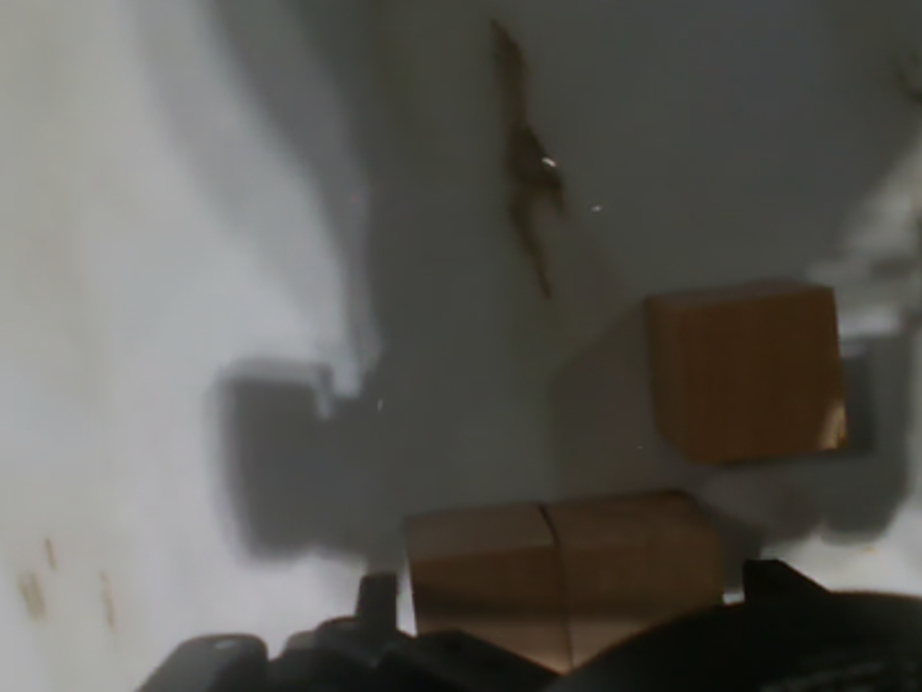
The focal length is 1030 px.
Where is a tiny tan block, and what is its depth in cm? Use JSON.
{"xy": [481, 549], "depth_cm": 20.0}
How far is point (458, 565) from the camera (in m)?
0.20
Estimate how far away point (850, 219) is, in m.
0.22
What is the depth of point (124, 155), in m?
0.22
